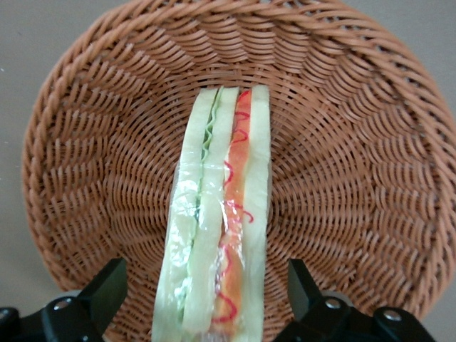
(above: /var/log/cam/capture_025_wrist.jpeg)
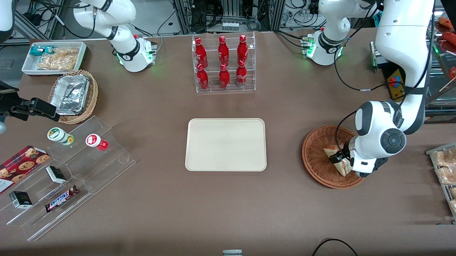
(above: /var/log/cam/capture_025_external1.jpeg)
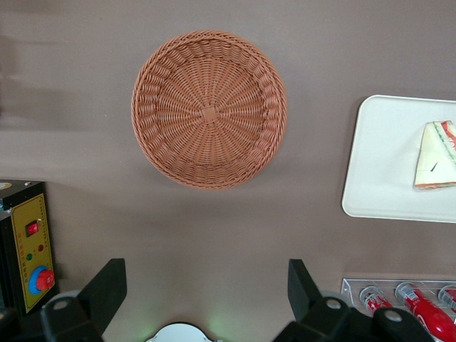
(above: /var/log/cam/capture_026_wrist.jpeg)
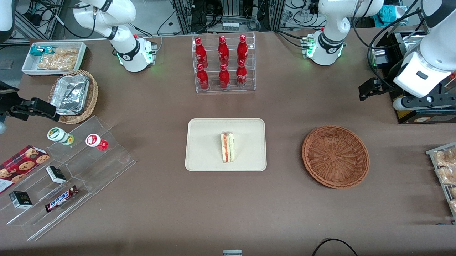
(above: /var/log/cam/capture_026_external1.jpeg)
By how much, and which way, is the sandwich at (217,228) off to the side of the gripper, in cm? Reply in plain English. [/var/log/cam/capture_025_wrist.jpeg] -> To be in line with the sandwich at (217,228), the fingertips should slide 0.6 cm to the right.
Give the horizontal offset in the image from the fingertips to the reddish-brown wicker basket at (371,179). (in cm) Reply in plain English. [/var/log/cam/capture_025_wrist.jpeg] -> The side-to-side move that centers the gripper on the reddish-brown wicker basket at (371,179) is 11.8 cm to the right.
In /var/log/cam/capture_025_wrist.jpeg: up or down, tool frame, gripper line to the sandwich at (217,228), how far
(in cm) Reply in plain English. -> In the gripper's frame, the sandwich at (217,228) sits relative to its pointing line, up or down, at 3.1 cm up.
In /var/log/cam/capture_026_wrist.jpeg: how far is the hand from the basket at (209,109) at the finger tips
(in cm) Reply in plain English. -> The separation between the fingertips and the basket at (209,109) measures 43.8 cm.
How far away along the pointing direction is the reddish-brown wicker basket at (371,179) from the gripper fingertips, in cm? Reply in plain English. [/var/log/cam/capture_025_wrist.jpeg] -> Measured along the approach axis, the fingertips are short of the reddish-brown wicker basket at (371,179) by 4.9 cm.
